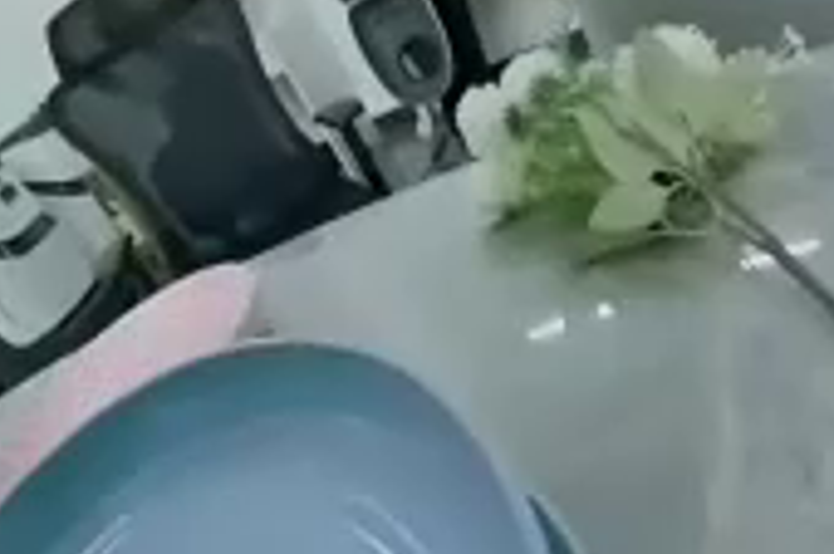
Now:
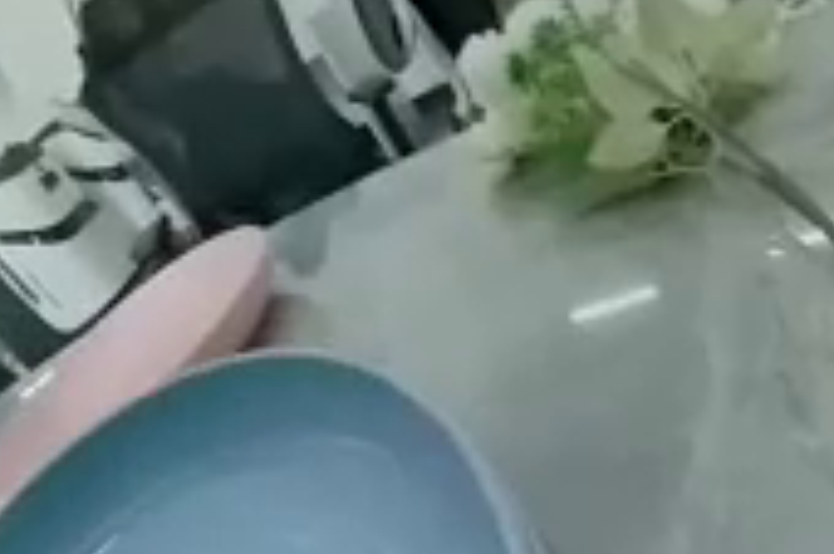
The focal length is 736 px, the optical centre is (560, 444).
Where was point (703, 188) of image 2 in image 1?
[699, 250]
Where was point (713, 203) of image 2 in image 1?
[710, 266]
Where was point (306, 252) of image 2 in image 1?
[293, 288]
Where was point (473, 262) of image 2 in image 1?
[466, 309]
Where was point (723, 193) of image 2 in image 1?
[720, 257]
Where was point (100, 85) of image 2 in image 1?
[62, 98]
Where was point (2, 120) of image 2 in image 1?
out of view
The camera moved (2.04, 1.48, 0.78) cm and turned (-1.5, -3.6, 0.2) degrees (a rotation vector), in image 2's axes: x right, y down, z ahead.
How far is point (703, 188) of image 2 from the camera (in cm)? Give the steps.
In image 1: (699, 250)
Lens distortion: too large to triangulate
Depth by eye: about 31.1 cm
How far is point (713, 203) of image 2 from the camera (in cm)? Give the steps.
In image 1: (710, 266)
Lens distortion: too large to triangulate
Depth by eye: about 30.0 cm
